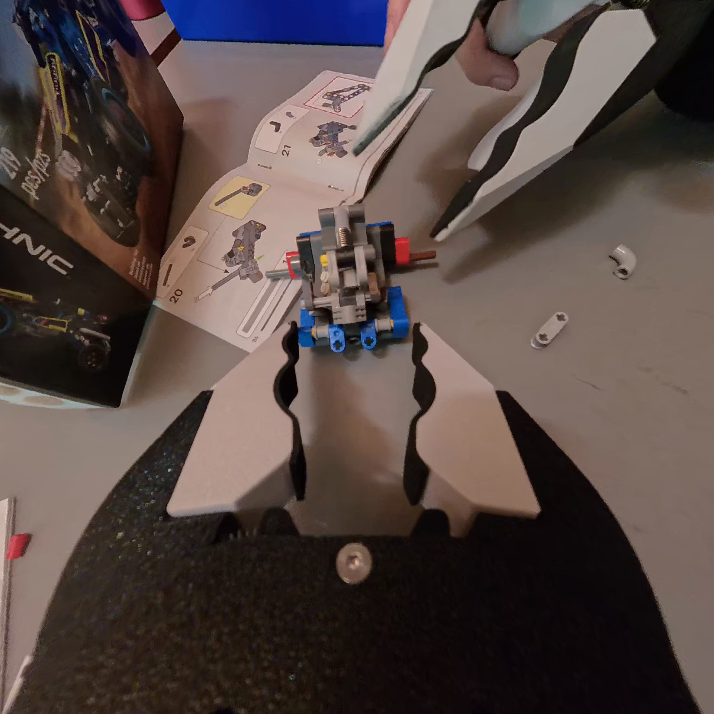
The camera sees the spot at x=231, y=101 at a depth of 0.27 m.
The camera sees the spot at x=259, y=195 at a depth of 0.21 m.
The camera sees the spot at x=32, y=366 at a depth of 0.12 m.
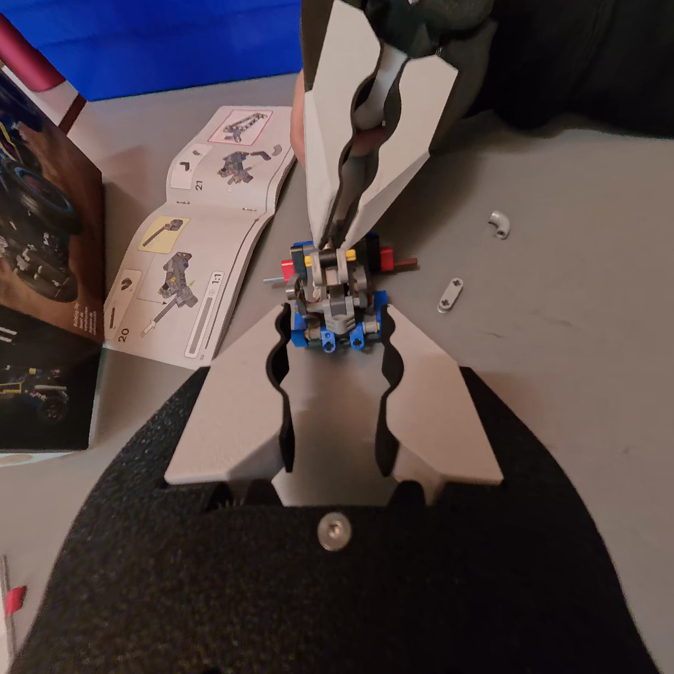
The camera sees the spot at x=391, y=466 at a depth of 0.07 m.
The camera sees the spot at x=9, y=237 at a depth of 0.16 m.
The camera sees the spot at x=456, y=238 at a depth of 0.20 m.
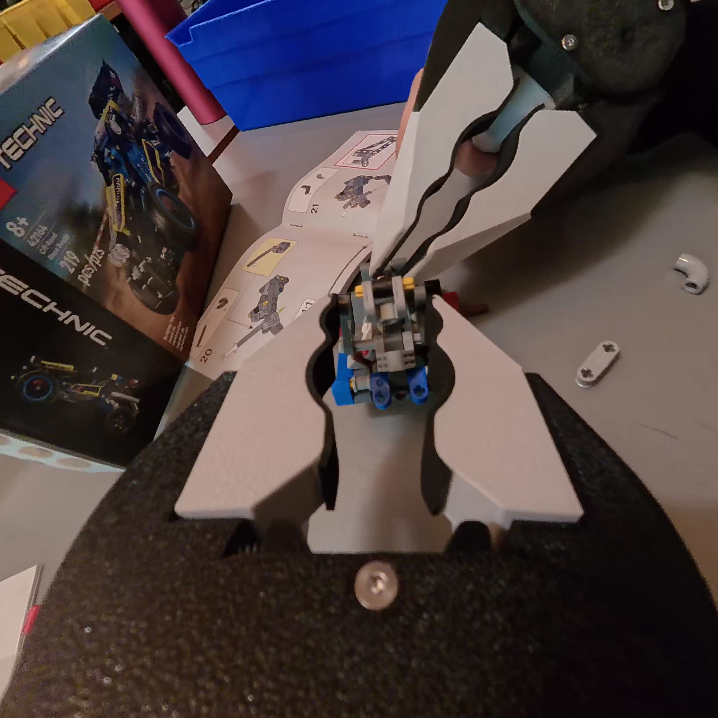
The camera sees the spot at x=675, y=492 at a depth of 0.13 m.
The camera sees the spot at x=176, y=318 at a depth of 0.24 m.
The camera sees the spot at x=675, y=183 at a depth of 0.19 m.
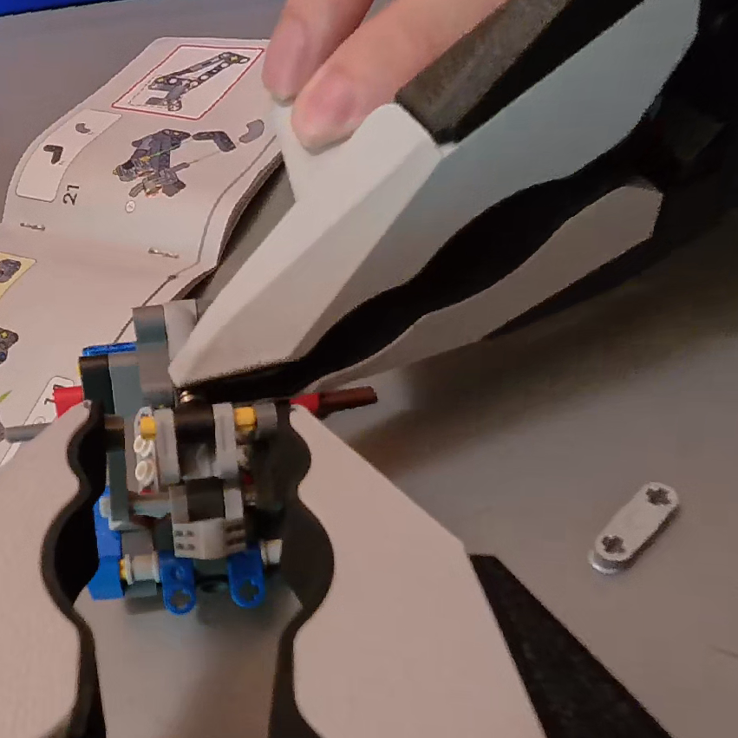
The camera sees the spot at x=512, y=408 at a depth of 0.20 m.
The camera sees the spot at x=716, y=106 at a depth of 0.16 m.
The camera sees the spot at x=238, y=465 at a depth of 0.14 m.
